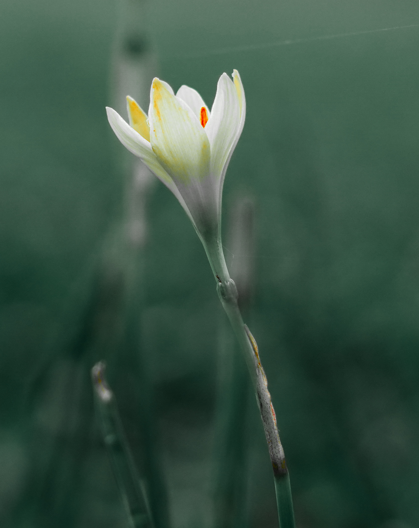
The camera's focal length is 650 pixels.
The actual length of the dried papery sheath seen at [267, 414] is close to 3.1cm.
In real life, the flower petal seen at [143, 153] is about 3.1cm long.
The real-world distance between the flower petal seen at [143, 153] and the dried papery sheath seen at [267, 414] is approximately 6.1cm.
